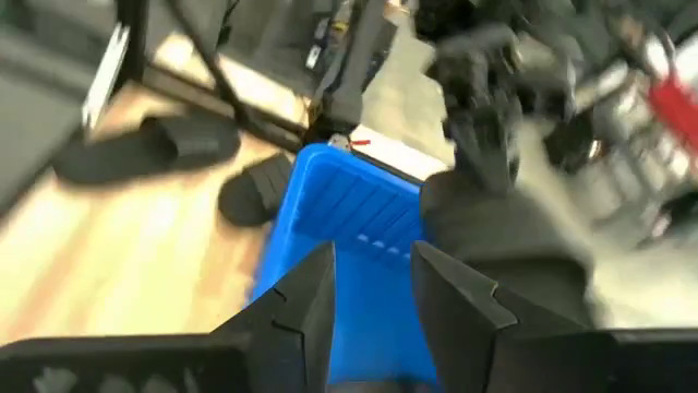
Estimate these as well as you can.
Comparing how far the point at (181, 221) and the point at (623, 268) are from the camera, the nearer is the point at (181, 221).
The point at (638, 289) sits 287.3 cm from the camera.
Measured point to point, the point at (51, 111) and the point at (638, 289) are 378.3 cm apart.
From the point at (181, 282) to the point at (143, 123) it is 27.4 cm.
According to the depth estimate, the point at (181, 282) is 50.3 cm from the camera.
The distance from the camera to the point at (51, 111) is 55.2 cm.
